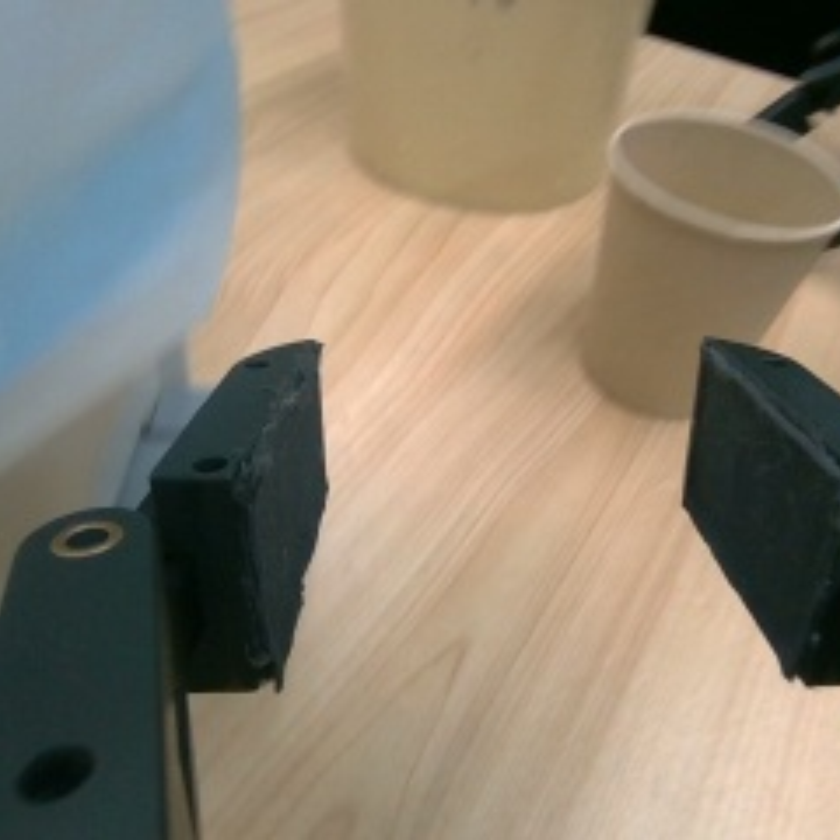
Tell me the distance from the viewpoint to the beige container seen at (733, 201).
roughly 259 millimeters
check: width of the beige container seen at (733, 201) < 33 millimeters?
no
